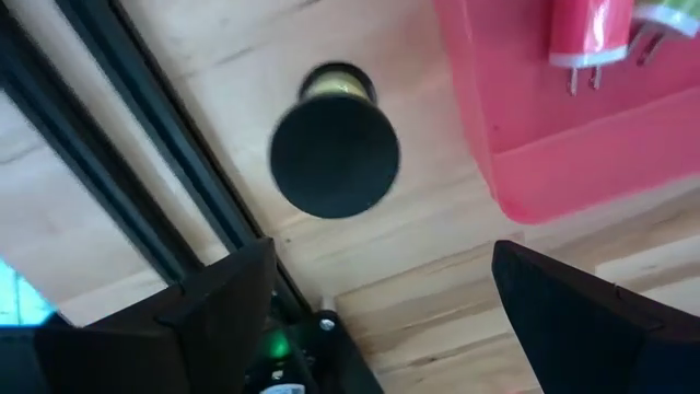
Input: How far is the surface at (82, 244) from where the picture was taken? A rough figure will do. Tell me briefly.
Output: The surface at (82, 244) sits about 25 cm away.
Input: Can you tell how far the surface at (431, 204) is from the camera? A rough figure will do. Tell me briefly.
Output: Approximately 25 cm.
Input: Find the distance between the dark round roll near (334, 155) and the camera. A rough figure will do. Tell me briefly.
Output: The camera is 12 cm from the dark round roll near (334, 155).
